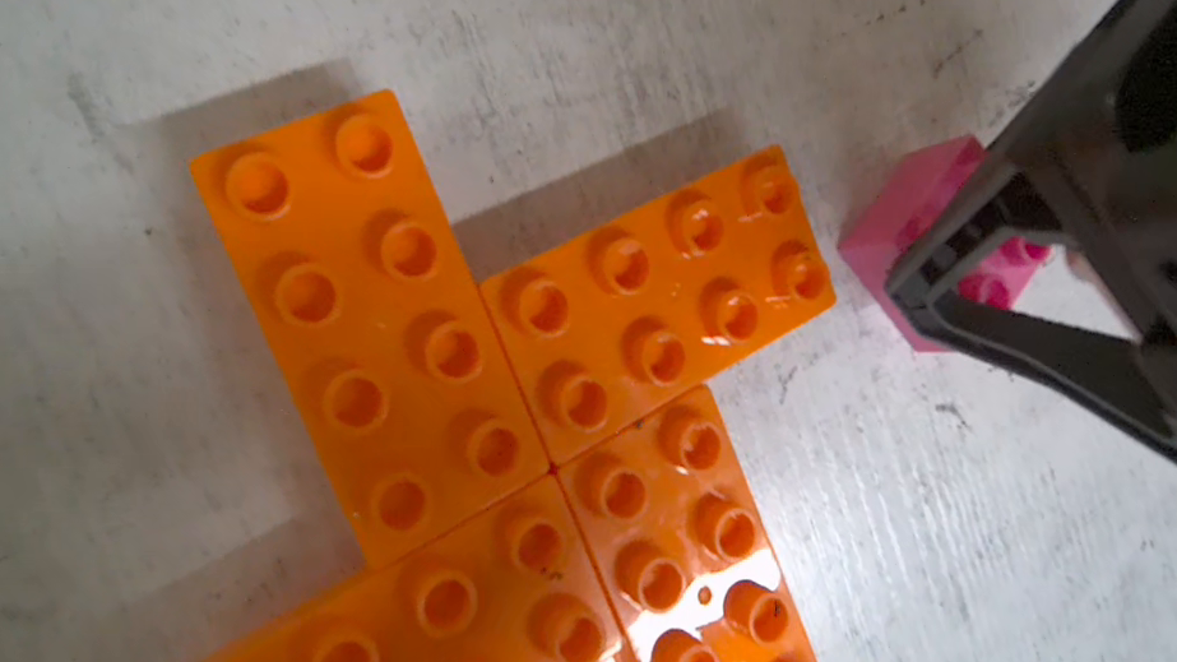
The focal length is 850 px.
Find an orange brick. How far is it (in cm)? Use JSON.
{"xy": [643, 308], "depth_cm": 14.8}
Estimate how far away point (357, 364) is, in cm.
12.9
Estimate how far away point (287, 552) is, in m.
0.14
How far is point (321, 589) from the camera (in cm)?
14.3
